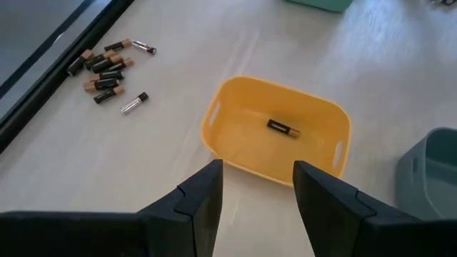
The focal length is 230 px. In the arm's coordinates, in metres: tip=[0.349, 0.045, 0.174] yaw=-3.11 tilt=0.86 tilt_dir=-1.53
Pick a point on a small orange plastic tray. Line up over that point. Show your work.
Small orange plastic tray: at (222, 132)
Where the gripper would land: (242, 223)
Offset right in the picture ≈ -0.023 m
Offset up in the picture ≈ 0.112 m
Picture right, in the arm's axes = (cos(yaw), sin(yaw)) = (cos(-3.11), sin(-3.11)) = (-1.000, -0.032)
Picture up, in the arm's axes = (-sin(yaw), cos(yaw)) = (0.032, -1.000)
Move = offset right × picture right + offset up × picture up = -0.023 × (-1.000, -0.032) + 0.112 × (0.032, -1.000) = (0.027, -0.111) m
New position = tip + move = (0.349, 0.045) + (0.027, -0.111) = (0.376, -0.066) m
Distance to move = √(0.027² + (-0.111)²) = 0.114 m
Already lined up (within 0.02 m)? 0.114 ≥ 0.02, so no
